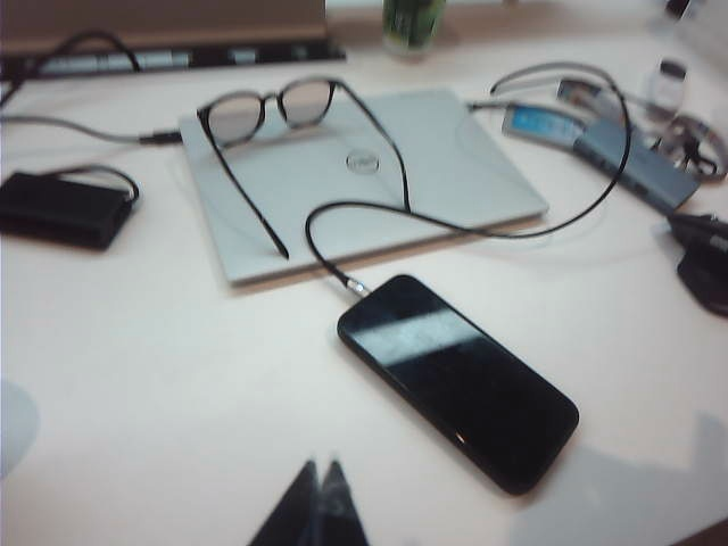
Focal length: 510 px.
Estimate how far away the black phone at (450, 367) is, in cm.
33.8
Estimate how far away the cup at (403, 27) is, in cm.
60.4
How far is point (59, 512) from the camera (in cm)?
27.6
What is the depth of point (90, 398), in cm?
32.0
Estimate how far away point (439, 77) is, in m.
0.631
